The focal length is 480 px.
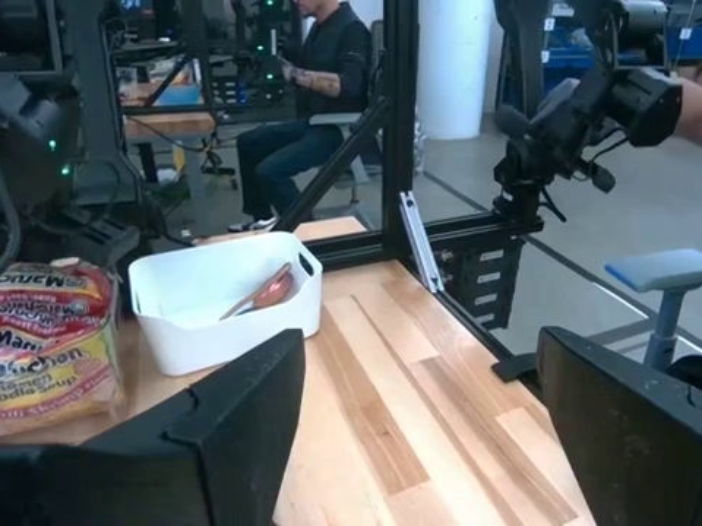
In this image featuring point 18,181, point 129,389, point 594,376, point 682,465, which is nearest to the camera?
point 682,465

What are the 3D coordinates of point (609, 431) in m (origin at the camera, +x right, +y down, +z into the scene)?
(0.044, 0.029, 0.076)

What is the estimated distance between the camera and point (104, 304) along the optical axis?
441mm

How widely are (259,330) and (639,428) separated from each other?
1.595 feet

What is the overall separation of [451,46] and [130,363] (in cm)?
447.8

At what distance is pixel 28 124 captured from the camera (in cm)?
33.3

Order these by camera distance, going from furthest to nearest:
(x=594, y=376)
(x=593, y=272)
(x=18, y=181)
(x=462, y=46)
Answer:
1. (x=462, y=46)
2. (x=593, y=272)
3. (x=18, y=181)
4. (x=594, y=376)

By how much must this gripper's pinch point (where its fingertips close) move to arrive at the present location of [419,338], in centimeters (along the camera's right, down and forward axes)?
(6.4, 7.0, 45.6)

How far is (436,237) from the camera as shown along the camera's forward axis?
779 millimetres

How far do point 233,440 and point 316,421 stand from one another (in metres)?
0.405

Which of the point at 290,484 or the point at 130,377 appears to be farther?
the point at 130,377

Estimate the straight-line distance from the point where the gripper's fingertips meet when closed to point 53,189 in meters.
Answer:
0.353

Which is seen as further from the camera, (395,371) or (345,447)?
(395,371)

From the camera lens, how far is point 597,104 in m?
0.545

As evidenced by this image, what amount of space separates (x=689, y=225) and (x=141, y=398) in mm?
3548

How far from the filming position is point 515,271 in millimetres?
842

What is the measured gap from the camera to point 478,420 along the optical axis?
44.5 cm

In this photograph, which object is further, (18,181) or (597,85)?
(597,85)

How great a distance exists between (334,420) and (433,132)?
15.184 ft

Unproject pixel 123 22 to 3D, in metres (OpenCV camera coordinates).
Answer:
(-0.298, -0.317, 0.645)

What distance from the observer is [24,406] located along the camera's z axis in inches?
16.65

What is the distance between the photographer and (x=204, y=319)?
1.999 ft

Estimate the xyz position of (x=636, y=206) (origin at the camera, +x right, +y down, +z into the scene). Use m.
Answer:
(2.098, -0.414, 3.310)

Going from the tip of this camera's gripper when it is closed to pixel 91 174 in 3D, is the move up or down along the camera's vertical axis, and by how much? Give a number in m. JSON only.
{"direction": "up", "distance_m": 0.119}

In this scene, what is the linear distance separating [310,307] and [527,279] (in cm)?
221.3

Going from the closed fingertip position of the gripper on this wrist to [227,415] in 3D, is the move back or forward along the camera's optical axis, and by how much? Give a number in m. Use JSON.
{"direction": "back", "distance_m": 0.042}

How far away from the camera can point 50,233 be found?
0.425 meters
